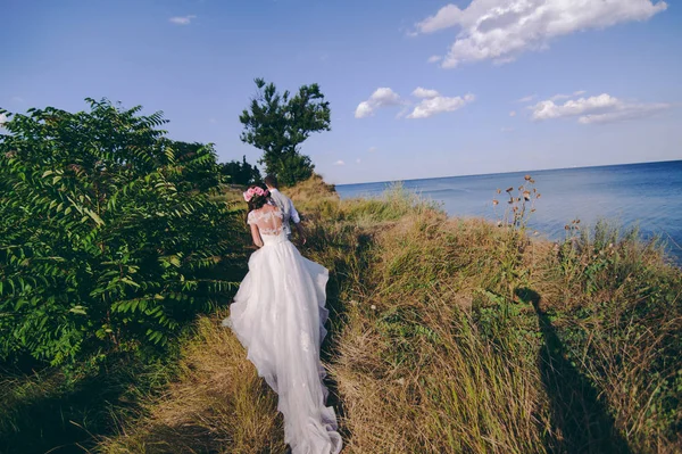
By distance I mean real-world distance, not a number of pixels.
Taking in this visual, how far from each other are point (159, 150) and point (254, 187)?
5.00ft

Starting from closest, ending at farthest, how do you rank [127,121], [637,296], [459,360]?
1. [459,360]
2. [637,296]
3. [127,121]

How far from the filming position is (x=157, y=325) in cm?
429

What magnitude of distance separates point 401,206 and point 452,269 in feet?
19.1

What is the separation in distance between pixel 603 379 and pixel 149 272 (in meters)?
4.64

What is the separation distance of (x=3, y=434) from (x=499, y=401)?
477 cm

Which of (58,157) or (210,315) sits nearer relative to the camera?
(58,157)

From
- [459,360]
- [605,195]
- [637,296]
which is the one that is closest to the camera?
[459,360]

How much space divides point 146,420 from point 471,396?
3.31 metres

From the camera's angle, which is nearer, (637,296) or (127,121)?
(637,296)

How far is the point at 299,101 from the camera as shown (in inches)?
1035

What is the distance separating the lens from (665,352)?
292cm

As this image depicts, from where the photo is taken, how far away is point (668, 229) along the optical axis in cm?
1152

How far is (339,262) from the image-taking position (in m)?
5.72

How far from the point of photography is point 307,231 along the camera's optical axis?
24.1 ft

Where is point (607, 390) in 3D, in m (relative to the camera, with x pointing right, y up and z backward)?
(2.10, -1.29, -2.66)

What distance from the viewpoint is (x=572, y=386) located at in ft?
9.32

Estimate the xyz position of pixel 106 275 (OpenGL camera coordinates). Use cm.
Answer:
(-242, -50, -349)

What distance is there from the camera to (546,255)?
4.89 metres

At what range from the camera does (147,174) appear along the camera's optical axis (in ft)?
14.1

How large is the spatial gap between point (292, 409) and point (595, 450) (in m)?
2.46

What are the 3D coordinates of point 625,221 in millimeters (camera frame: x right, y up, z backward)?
(11087, 221, -13148)

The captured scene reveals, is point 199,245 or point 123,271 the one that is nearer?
point 123,271
